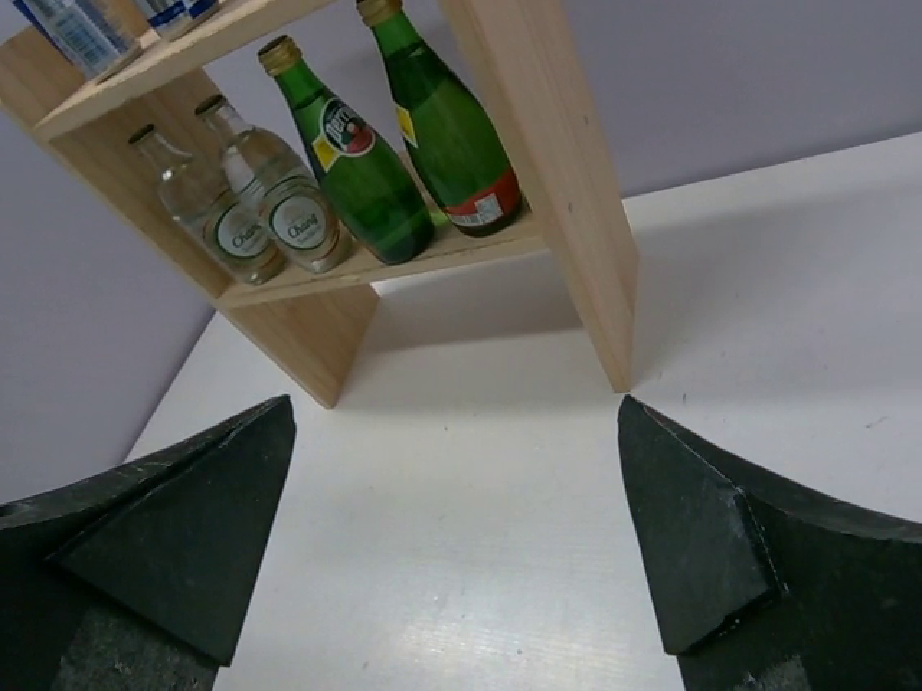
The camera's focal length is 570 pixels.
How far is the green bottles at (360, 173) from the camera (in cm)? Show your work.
Physical size ~ 18.6 cm
Edge pixels: (275, 41), (414, 258)
Apparent size = sqrt((414 - 275)**2 + (258 - 41)**2) = 258 px
Depth = focal length * physical size / apparent size = 570 * 18.6 / 258 = 41.1 cm
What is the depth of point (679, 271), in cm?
63.2
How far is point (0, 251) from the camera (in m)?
0.77
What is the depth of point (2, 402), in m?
0.75
